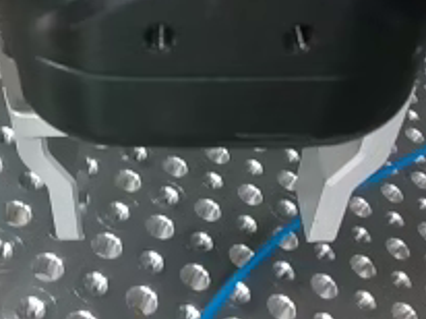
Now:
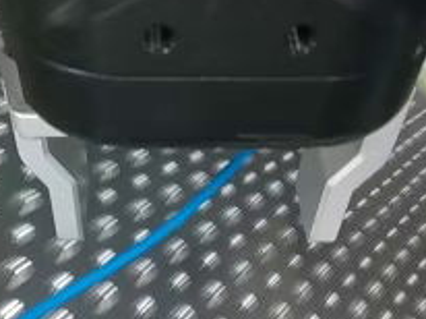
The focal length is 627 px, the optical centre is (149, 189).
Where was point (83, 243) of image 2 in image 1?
[398, 144]
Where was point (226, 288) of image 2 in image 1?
out of view
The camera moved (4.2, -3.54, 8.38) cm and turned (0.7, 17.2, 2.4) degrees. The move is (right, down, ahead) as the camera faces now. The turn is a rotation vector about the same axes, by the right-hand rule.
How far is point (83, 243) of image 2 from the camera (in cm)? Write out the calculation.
In image 1: (398, 144)
Lens distortion: small
Without the rotation = (398, 144) rotated by (-0.7, -17.2, -2.4) degrees = (196, 149)
Parallax in x = 196 − 83 = 113 px
Pixels from centre = 196 − 149 = 47 px
Depth = (focal length × move right − pixels from centre × move ahead) / parallax = (627 × 4.2 − 47 × 8.38) / 113 = (2633.4 − 393.86) / 113 = 2239.54 / 113 = 19.8 cm
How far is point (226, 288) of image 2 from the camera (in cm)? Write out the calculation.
In image 1: out of view, so can't triangulate
Depth by eye ≈ 22.1 cm
